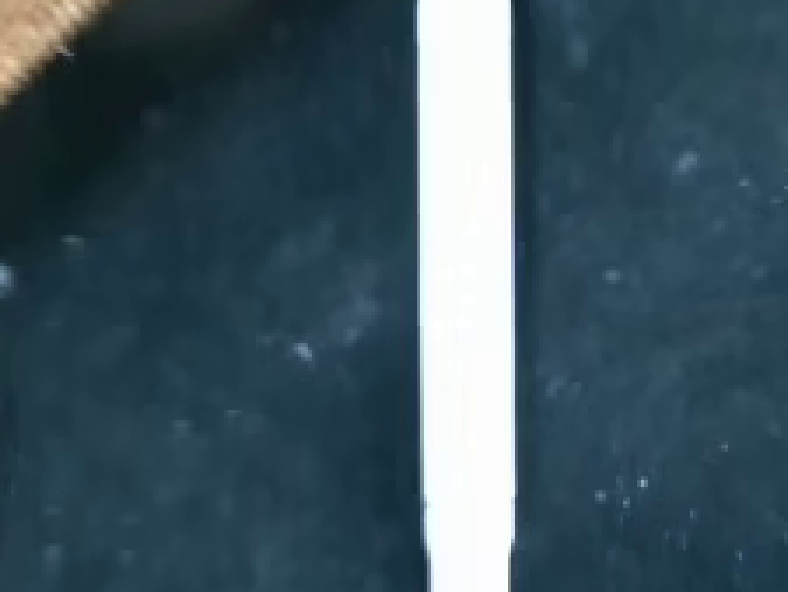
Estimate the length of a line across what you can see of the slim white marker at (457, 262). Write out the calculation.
True span ≈ 1.6 cm
Edge pixels: (422, 262), (513, 262)
Span in pixels = 513 - 422 = 91 px
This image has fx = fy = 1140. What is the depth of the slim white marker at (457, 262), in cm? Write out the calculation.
Distance = focal length × true span / span in pixels = 1140 × 1.6 / 91 = 20.0 cm
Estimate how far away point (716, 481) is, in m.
0.209
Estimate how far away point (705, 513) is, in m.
0.209
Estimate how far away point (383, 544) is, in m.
0.209
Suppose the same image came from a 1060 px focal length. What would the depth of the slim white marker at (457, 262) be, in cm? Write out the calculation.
Distance = focal length × true span / span in pixels = 1060 × 1.6 / 91 = 18.6 cm
